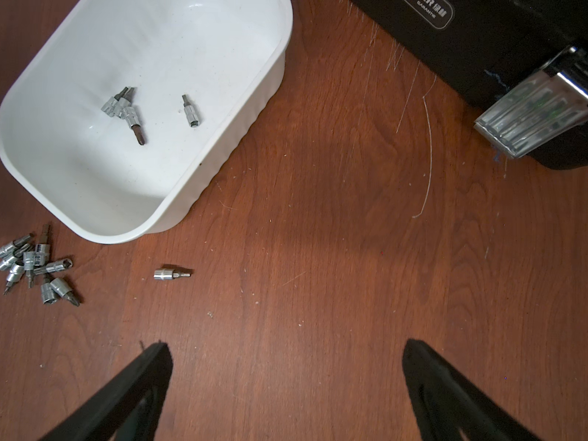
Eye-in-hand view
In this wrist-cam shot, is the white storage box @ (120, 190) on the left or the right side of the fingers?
left

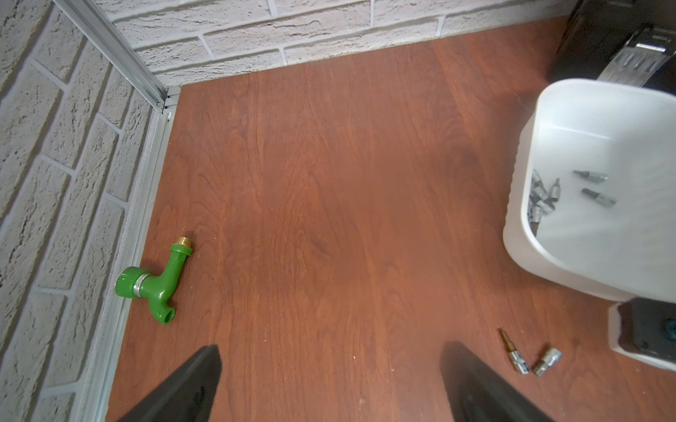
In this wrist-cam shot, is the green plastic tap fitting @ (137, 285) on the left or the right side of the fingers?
left

